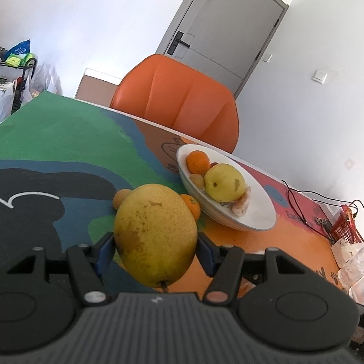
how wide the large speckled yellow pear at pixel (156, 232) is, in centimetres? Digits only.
5.3

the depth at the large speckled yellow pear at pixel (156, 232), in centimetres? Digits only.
11.7

